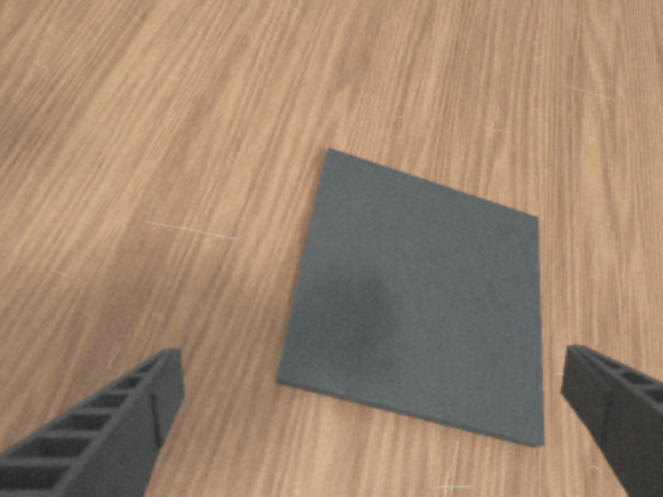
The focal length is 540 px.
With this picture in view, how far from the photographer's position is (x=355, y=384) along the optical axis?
172 mm

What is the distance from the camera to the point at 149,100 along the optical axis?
205 millimetres

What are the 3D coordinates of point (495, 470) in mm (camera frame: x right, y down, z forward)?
(54, 73, 180)

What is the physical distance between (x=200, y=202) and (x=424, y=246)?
0.083m

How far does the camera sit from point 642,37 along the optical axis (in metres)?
0.328

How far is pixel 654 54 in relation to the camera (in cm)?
32.3

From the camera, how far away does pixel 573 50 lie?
301mm

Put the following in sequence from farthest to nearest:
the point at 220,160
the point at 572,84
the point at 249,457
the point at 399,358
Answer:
the point at 572,84, the point at 220,160, the point at 399,358, the point at 249,457

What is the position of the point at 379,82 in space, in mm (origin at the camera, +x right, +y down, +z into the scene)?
(21, -75, 245)

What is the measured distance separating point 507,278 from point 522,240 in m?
0.020

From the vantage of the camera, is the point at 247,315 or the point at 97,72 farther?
the point at 97,72

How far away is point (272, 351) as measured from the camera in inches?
6.92

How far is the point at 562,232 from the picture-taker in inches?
9.34

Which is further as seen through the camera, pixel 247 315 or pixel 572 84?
pixel 572 84

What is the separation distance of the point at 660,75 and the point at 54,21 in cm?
31.5

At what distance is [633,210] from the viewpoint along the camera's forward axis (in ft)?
0.843

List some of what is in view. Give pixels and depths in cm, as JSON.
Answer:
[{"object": "tile", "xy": [419, 303], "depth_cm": 19.3}]

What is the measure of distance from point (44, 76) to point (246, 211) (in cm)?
8.8
